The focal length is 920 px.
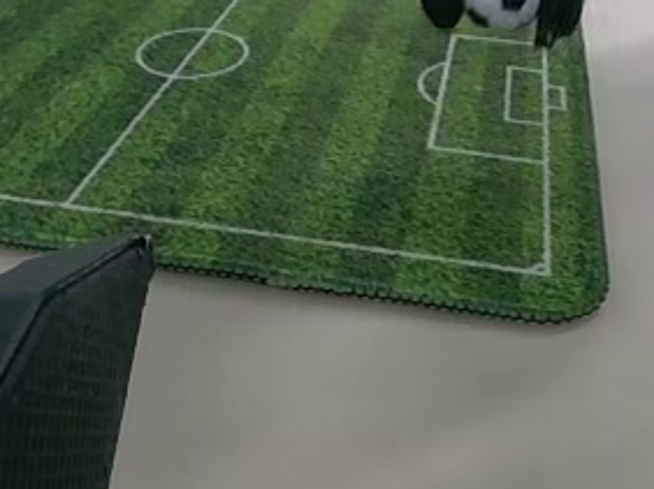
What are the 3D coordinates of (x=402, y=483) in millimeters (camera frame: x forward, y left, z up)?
(153, -13, -40)

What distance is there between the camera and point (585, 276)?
198 mm

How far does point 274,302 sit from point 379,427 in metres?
0.040

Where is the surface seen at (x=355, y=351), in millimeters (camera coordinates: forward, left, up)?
(179, -6, -21)

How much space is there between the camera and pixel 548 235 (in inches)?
8.25

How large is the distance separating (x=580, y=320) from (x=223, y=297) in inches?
2.92

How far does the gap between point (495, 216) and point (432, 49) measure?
0.318 ft

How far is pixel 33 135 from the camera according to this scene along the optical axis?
241 millimetres

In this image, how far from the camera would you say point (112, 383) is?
3.66 inches

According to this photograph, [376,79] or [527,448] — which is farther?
[376,79]

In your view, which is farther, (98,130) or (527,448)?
(98,130)

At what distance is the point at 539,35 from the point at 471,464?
0.442 ft

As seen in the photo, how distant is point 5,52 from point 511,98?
0.501ft

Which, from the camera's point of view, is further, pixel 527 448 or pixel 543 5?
pixel 543 5

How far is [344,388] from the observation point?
172mm

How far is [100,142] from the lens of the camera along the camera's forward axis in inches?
9.39

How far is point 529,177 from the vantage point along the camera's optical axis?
231mm

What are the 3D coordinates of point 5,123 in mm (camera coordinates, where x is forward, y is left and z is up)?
(245, 84, 32)

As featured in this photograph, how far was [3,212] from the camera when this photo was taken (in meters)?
0.212

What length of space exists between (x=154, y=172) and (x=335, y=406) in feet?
0.287

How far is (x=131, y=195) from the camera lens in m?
0.218
